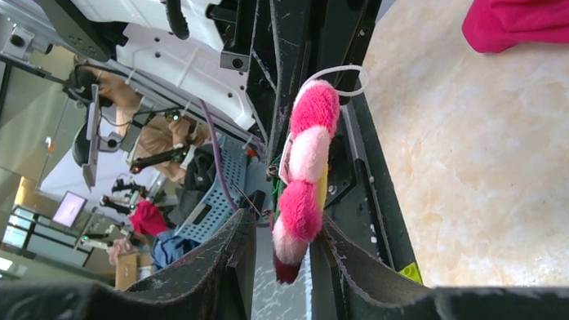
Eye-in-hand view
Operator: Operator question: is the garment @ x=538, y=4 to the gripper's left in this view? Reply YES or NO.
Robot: NO.
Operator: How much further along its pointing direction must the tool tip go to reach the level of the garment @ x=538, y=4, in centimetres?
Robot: 23.0 cm.
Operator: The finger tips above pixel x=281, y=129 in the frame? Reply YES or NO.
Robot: NO.
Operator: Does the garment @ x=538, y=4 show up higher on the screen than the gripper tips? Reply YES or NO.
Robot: YES.
